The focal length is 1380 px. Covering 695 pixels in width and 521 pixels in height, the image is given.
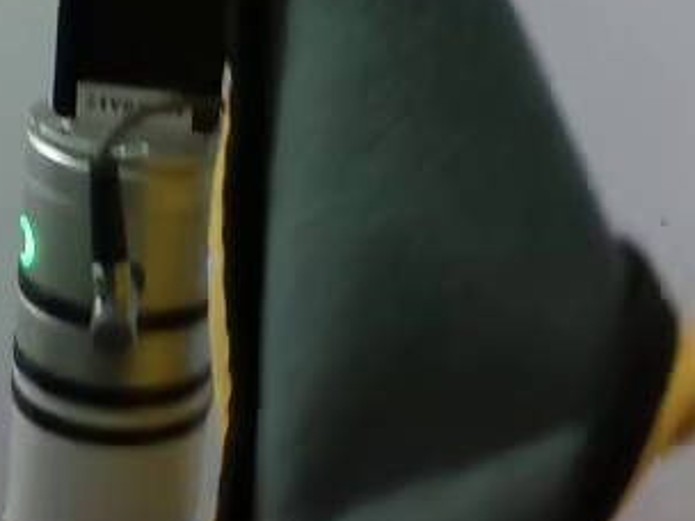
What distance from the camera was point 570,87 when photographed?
799 mm

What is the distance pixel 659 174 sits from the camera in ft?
2.648

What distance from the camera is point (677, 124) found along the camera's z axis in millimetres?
812

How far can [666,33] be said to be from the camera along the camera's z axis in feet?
2.671
